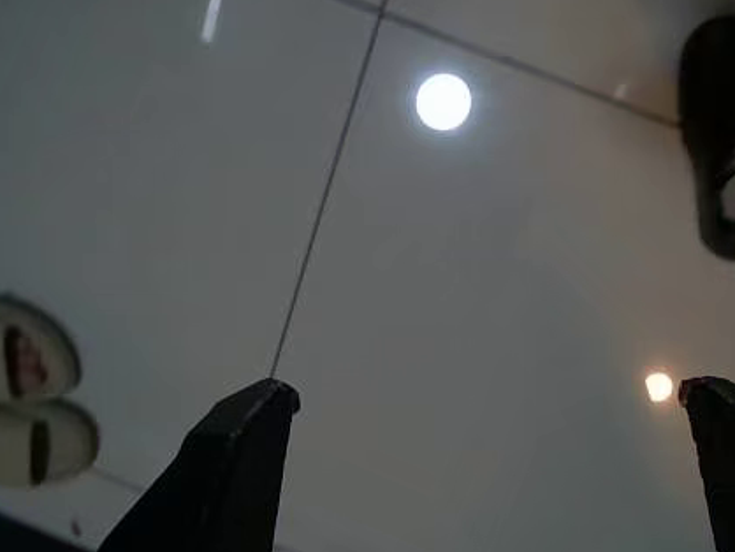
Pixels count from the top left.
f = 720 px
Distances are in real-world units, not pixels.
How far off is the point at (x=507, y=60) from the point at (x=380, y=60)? Straight line: 11.7 cm.
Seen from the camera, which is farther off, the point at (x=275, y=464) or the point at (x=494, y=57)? That's the point at (x=494, y=57).
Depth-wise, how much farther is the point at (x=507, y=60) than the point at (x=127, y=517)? Close to 56.1 cm.
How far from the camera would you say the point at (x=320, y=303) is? Roughly 77.0 cm from the viewpoint.
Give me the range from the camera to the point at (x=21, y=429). Roughly 85.8 cm from the viewpoint.
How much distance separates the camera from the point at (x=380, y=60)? Roughly 66.7 cm from the viewpoint.
